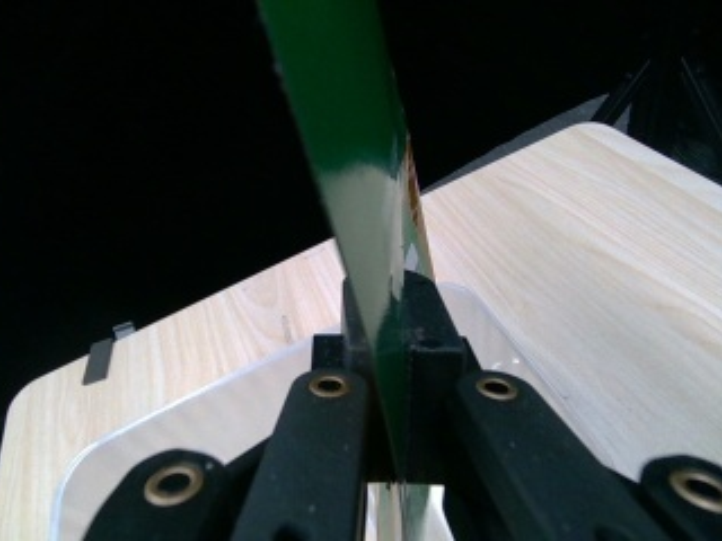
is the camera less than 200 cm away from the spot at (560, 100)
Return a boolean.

True

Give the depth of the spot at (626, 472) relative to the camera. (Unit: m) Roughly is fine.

0.27 m.

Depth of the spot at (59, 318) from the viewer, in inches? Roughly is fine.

38 in.

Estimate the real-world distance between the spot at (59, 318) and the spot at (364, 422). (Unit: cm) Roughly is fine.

109 cm.

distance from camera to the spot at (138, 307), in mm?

1008 mm.

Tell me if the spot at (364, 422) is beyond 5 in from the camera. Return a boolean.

False

